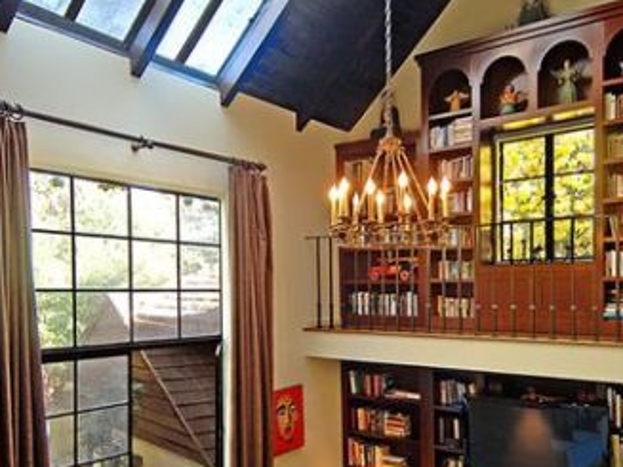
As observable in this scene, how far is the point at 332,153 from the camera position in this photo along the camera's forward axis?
655 cm

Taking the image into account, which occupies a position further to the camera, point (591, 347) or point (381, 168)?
point (591, 347)

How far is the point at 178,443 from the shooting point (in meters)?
4.87

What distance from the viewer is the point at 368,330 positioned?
5465 mm

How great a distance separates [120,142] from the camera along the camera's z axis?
15.0ft

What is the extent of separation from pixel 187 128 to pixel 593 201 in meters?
3.34

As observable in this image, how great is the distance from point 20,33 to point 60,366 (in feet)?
7.08

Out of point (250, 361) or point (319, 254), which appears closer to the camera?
point (250, 361)

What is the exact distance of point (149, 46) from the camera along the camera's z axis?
463cm

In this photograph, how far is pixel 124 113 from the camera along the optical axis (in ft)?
15.3

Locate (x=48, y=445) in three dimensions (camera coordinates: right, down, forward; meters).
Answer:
(-1.65, 1.33, 3.87)

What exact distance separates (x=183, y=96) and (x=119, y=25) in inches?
27.9

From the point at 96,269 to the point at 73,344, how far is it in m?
0.54

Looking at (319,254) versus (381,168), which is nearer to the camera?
(381,168)

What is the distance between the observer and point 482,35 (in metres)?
6.03

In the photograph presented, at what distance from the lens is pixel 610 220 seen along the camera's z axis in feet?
15.8

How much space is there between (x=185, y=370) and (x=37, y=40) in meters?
2.60

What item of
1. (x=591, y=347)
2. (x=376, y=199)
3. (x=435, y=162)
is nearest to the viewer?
(x=376, y=199)

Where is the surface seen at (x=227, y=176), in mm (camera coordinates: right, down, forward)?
(-701, -472, 5311)

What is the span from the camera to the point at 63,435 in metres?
4.12

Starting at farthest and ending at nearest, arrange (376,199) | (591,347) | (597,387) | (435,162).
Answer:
(435,162), (597,387), (591,347), (376,199)

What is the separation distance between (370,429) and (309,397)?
2.54 feet

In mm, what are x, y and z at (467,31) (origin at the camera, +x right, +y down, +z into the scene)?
(1535, -1963, 6192)
